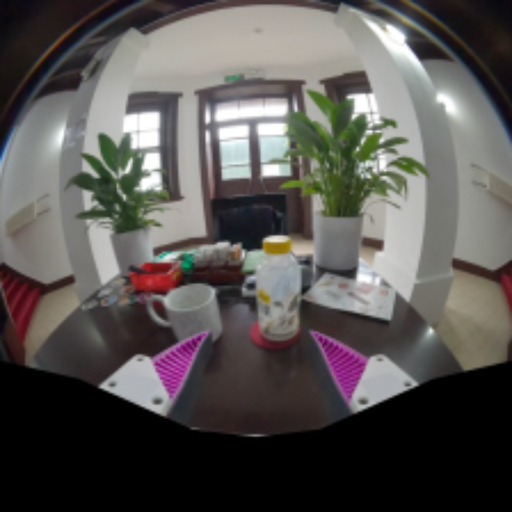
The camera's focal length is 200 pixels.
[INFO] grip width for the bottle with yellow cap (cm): 6.3
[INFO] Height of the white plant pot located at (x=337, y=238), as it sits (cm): 14.2
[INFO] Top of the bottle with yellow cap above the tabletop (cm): 16.9
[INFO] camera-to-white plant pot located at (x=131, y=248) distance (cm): 57.7
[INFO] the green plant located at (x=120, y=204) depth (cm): 51.7
